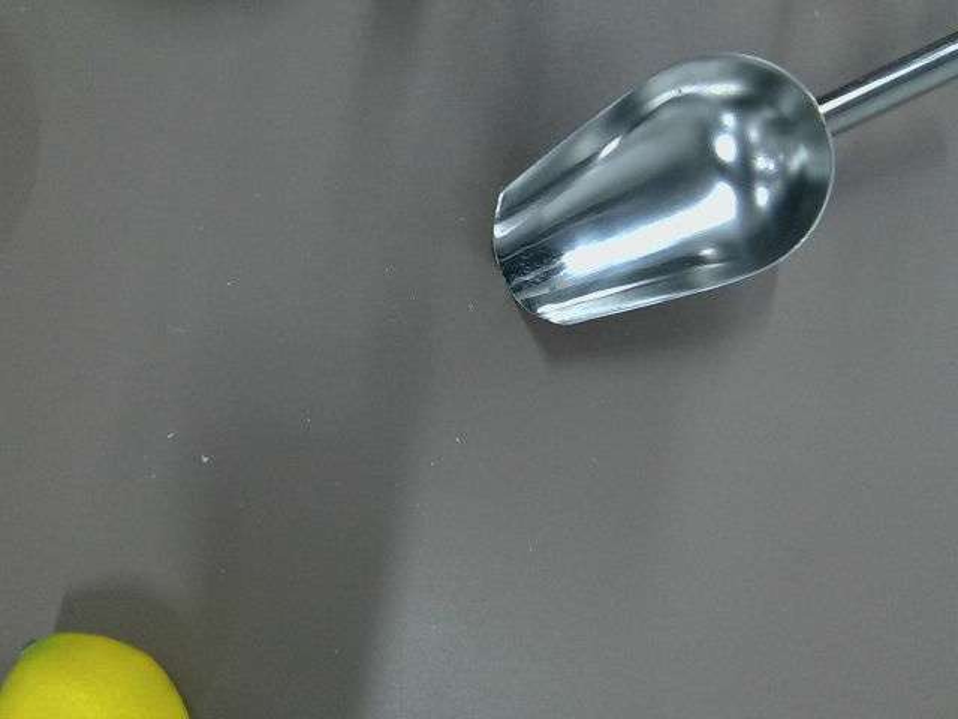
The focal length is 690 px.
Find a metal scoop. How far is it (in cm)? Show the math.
Pixel: (674, 179)
Endpoints: (701, 59), (760, 270)
Apparent size = sqrt((760 - 701)**2 + (270 - 59)**2) = 219 px
Physical size ~ 9.8 cm
Distance from the camera = focal length * physical size / apparent size = 690 * 9.8 / 219 = 30.9 cm
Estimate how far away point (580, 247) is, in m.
0.319
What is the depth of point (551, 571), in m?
0.329
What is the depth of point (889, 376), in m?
0.338
